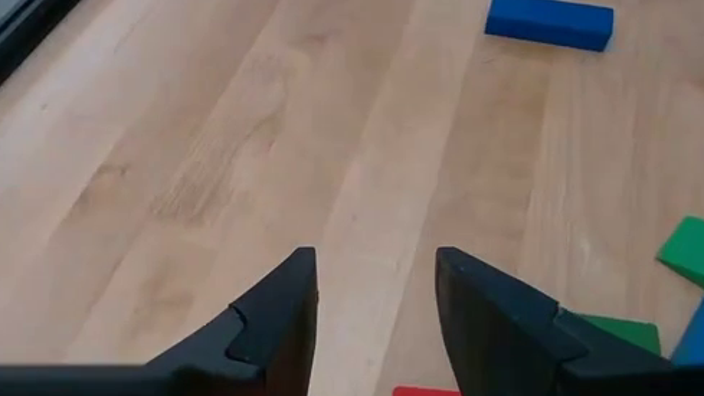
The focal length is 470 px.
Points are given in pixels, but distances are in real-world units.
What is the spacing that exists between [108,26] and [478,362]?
1.156ft

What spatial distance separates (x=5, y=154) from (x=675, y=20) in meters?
0.422

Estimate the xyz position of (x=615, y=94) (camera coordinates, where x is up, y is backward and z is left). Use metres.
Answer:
(0.059, -0.270, -0.149)

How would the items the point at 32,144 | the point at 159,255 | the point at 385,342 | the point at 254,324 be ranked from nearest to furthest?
the point at 254,324 → the point at 385,342 → the point at 159,255 → the point at 32,144

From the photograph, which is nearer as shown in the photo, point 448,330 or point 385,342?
point 448,330

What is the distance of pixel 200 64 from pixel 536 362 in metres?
0.291

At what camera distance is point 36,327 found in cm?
21.5

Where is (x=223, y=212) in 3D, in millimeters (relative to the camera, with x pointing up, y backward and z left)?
(-8, -244, 68)

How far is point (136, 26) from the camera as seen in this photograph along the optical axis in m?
0.327

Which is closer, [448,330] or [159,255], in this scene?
[448,330]

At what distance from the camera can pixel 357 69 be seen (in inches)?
11.49

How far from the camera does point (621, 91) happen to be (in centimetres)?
27.0

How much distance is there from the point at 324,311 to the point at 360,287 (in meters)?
0.020

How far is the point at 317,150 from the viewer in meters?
0.261

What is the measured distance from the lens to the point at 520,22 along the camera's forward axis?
28.7 cm

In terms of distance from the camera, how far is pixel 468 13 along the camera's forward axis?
31.3 cm

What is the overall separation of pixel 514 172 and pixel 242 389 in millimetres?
219

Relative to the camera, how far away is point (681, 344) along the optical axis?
196 mm

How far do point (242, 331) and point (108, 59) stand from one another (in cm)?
30.9

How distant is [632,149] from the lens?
25.0 cm

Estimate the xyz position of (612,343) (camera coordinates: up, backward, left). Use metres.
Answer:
(-0.020, -0.065, -0.035)

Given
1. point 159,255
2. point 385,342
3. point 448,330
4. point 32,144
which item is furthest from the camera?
point 32,144

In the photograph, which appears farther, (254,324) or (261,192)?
(261,192)
